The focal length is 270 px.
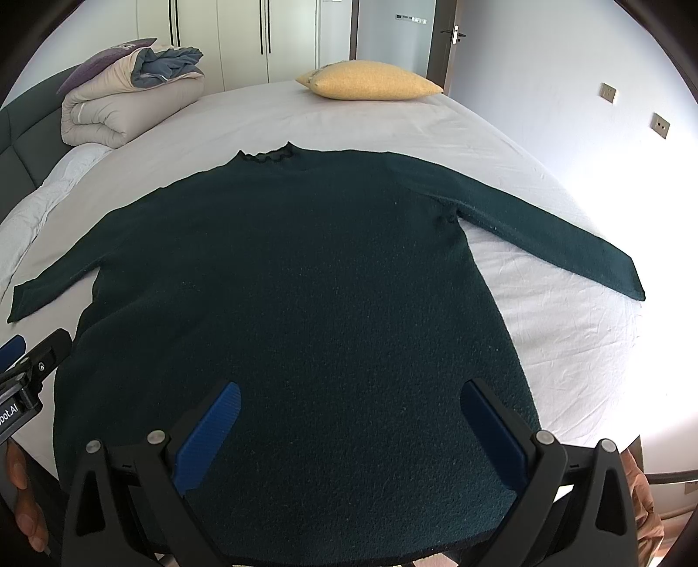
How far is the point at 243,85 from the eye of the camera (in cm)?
99.2

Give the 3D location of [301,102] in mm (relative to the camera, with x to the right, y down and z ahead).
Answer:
(-147, -591, 630)

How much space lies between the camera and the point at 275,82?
926mm

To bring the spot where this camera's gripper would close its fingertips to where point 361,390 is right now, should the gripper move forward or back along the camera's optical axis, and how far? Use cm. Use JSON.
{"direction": "forward", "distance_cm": 4.5}

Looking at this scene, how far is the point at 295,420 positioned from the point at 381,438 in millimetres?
57

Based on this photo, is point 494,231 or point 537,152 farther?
point 537,152

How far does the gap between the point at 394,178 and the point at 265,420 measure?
1.044 ft

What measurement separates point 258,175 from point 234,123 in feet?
1.281

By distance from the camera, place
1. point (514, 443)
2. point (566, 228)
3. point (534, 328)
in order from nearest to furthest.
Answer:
point (514, 443) → point (534, 328) → point (566, 228)

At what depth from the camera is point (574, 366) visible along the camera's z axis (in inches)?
7.37

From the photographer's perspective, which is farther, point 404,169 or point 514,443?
point 404,169

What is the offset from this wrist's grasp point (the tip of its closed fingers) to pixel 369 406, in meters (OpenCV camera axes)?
(0.012, 0.035, 0.039)

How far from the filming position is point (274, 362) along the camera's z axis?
0.181 meters

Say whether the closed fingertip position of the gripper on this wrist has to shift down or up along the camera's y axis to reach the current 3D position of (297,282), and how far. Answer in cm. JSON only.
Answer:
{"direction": "up", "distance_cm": 5.1}

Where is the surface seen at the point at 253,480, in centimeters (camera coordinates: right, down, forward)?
(-6.1, 11.5, 13.3)

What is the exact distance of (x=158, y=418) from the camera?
146mm

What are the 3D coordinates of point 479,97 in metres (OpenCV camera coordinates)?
(1.013, -1.593, 1.461)

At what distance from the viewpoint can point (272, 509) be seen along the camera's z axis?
0.404 ft

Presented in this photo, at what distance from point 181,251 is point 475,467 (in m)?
0.328

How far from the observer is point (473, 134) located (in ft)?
1.675

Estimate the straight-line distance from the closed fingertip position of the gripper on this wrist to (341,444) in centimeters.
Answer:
6.0

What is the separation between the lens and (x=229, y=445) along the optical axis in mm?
146

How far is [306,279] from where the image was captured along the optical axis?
0.737 ft

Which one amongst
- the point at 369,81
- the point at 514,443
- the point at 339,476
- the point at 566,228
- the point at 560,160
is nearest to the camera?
the point at 514,443

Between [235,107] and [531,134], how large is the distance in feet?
5.685

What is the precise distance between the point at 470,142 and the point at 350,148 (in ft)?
0.920
